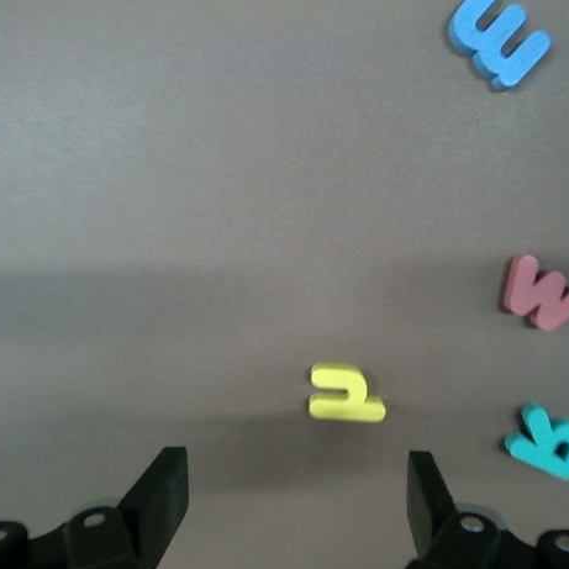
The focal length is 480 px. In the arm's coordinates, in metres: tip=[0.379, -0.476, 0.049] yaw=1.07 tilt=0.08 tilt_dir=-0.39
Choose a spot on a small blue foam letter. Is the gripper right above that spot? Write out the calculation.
Small blue foam letter: at (505, 70)
Going straight down, the gripper lands at: (303, 415)
Gap right in the picture ~ 0.083 m
Gap up in the picture ~ 0.144 m
Picture right, in the arm's axes = (cos(yaw), sin(yaw)) = (cos(1.07), sin(1.07)) = (0.480, 0.877)
Picture up, in the arm's axes = (-sin(yaw), cos(yaw)) = (-0.877, 0.480)
Move = gap right * picture right + gap up * picture up = 0.083 * (0.480, 0.877) + 0.144 * (-0.877, 0.480) = (-0.086, 0.142) m
New position = tip + move = (0.379, -0.476) + (-0.086, 0.142) = (0.293, -0.334) m
Distance to move = sqrt((-0.086)**2 + 0.142**2) = 0.166 m
Lined up (within 0.02 m)? 0.166 >= 0.02, so no
